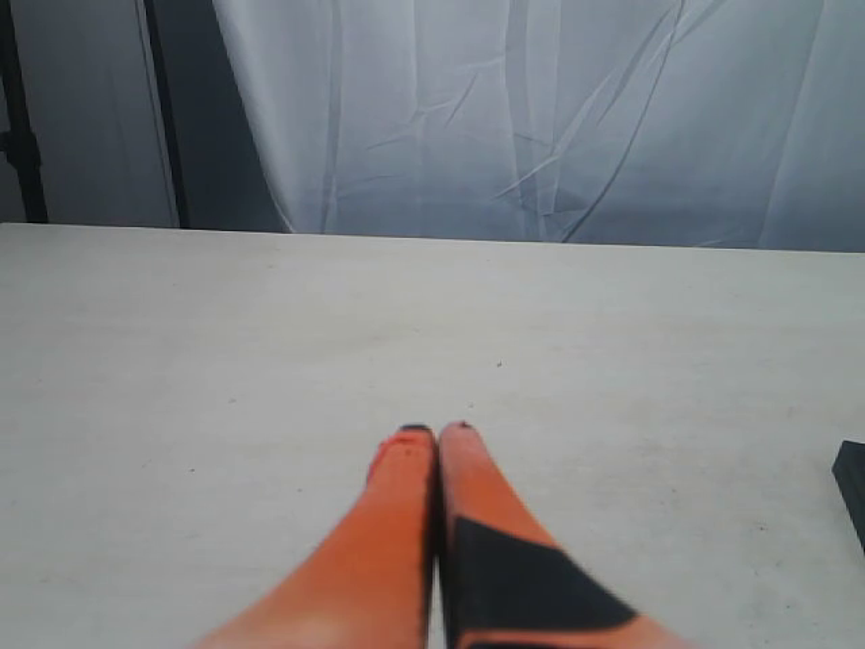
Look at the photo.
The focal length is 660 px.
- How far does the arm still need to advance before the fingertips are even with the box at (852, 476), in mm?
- That'd be 220 millimetres.
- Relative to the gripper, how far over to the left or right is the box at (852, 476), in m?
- Looks like 0.237 metres to the right.
